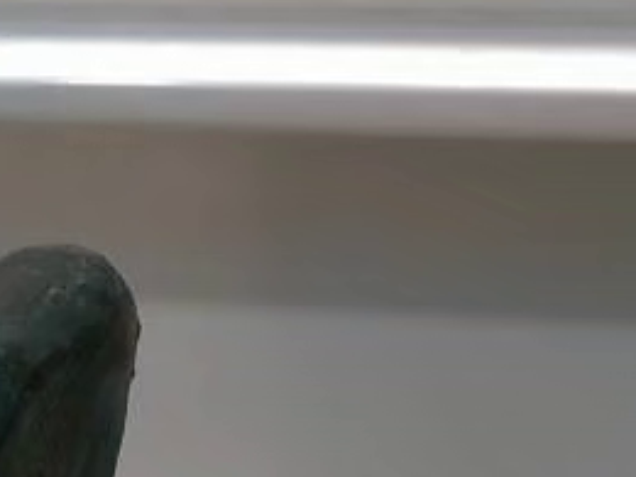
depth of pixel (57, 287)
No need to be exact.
3 inches

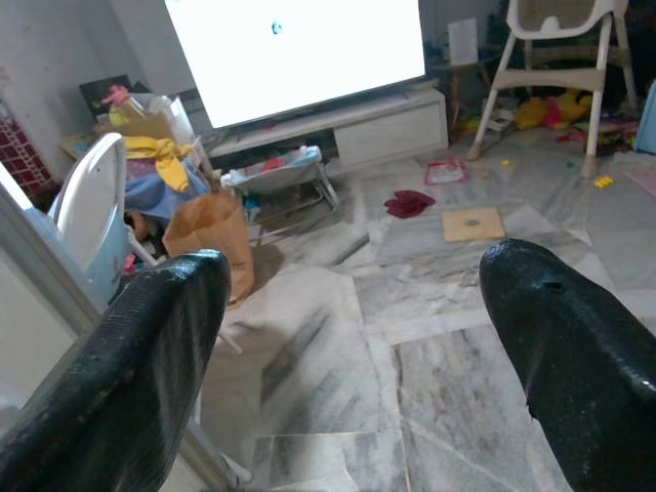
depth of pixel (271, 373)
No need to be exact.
47 inches

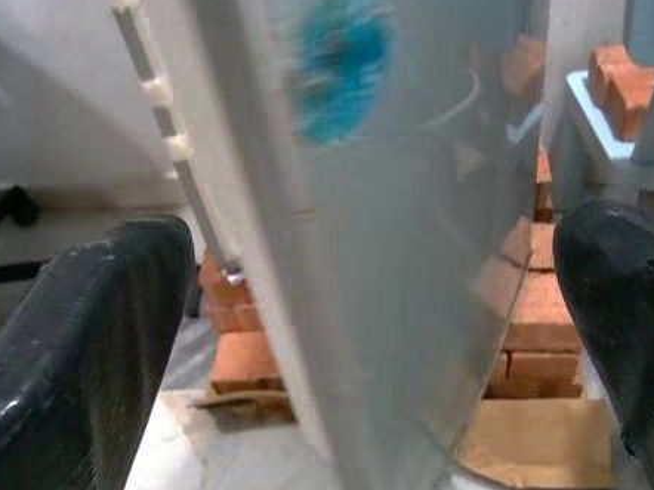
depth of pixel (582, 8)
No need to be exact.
39 inches

